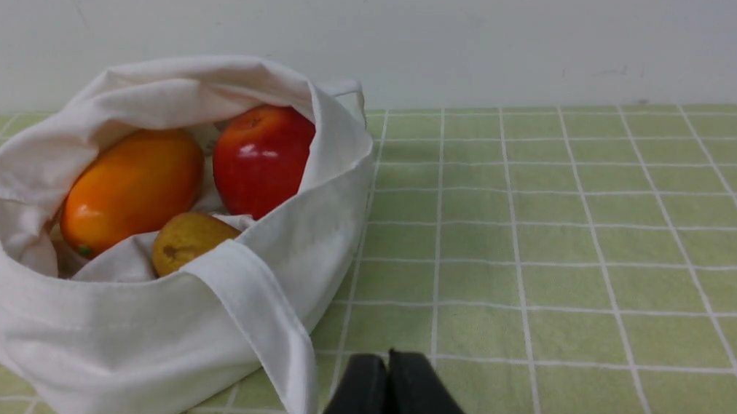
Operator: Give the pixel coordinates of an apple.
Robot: <261, 156>
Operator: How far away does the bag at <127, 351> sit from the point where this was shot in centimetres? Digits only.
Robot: 27.5
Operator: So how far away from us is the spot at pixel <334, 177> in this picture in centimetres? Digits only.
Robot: 30.8
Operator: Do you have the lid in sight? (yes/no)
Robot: no
